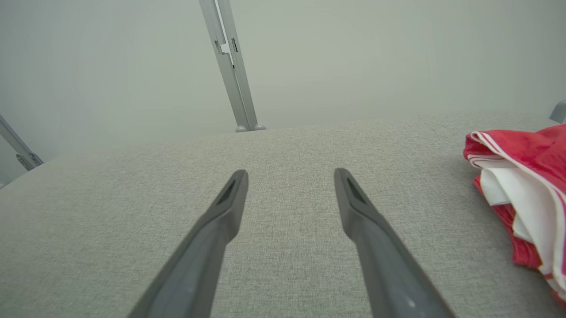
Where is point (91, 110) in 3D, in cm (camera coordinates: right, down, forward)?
(-69.3, -18.0, 76.2)

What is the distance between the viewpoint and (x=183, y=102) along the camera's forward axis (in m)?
0.71

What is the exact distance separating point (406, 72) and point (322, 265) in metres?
0.61

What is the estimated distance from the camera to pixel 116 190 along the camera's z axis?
30.8cm

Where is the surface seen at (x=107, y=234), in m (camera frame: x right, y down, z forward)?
(-0.200, 0.085, 0.241)

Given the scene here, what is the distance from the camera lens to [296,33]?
0.56 meters

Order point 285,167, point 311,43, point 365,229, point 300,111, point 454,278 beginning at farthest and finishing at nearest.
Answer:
point 300,111
point 311,43
point 285,167
point 454,278
point 365,229

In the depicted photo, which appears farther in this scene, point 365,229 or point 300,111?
point 300,111

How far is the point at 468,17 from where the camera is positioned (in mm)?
503

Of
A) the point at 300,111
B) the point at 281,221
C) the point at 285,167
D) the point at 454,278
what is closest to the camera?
the point at 454,278

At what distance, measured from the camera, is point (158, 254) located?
0.689ft

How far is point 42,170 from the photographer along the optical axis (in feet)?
1.40

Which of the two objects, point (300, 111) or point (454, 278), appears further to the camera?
point (300, 111)

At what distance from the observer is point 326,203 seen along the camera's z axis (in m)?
0.23

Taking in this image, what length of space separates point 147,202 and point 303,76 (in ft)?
1.69

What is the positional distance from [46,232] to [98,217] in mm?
70

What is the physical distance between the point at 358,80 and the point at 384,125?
1.019ft

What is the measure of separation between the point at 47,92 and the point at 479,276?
3.914ft

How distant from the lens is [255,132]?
0.41 metres

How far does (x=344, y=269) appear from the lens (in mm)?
174

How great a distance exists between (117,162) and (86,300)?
26.6cm

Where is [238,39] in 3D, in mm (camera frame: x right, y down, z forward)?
(-122, -328, 585)

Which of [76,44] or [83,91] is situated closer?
[76,44]
